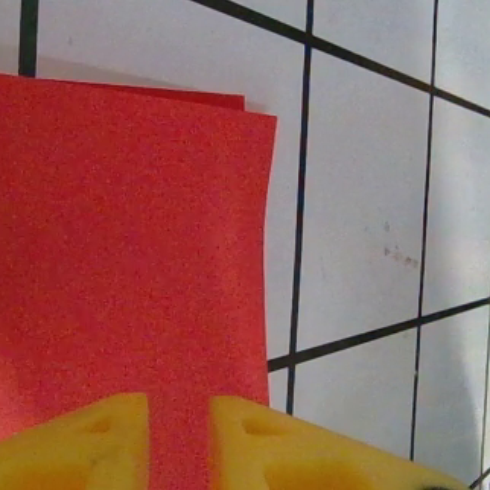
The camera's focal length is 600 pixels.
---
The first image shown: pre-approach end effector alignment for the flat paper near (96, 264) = 1.7cm left, 0.3cm up.
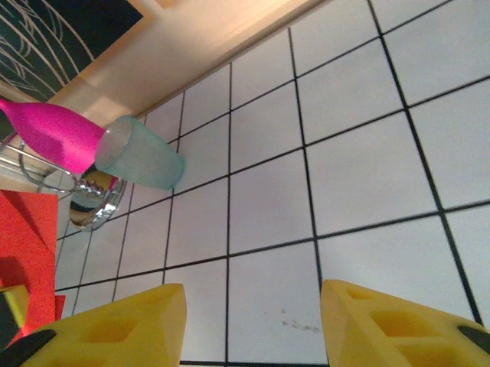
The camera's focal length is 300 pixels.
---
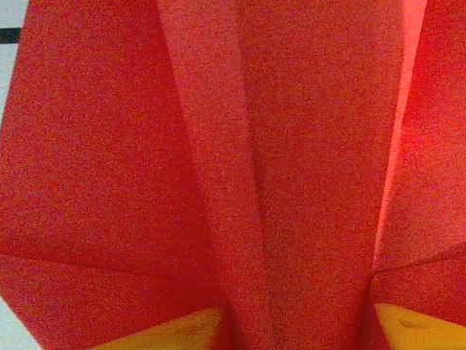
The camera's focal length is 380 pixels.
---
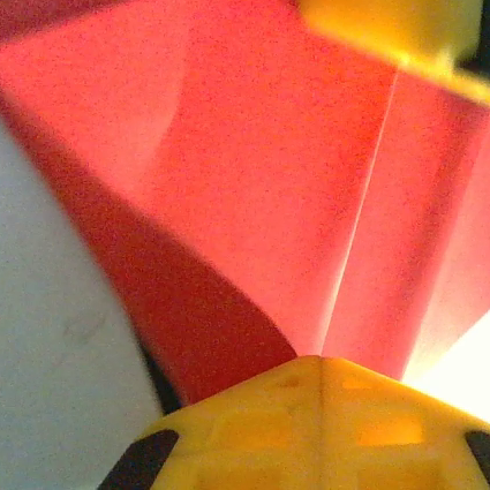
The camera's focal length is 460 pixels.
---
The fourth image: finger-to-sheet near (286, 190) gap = 4.0cm.
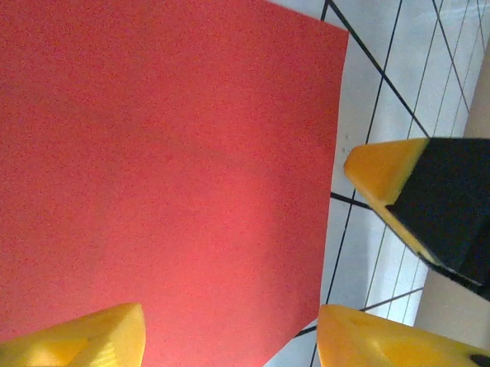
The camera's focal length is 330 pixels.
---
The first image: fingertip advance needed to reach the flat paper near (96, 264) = 4.3cm.
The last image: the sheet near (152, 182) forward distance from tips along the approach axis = 3.9cm.
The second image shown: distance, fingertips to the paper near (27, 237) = 27.7cm.
